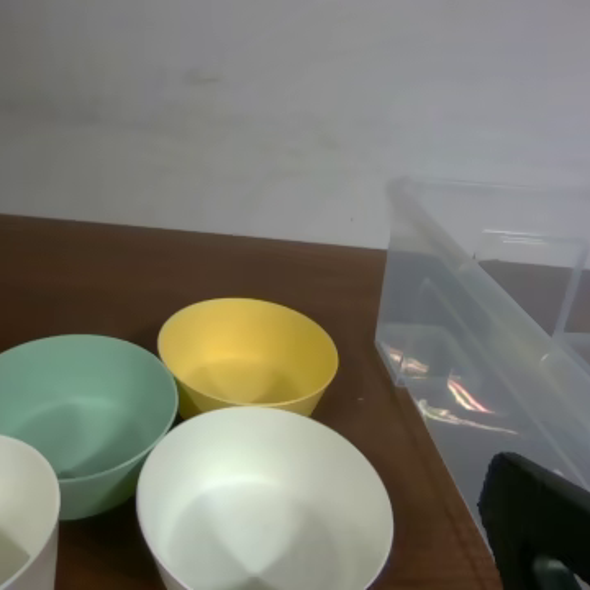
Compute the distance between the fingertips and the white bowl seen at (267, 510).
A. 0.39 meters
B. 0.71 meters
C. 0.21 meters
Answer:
C
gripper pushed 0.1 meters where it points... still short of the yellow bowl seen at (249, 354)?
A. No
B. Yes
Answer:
B
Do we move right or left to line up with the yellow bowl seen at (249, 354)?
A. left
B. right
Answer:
B
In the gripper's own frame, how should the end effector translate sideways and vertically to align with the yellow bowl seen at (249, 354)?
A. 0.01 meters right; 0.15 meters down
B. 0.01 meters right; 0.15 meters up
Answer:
A
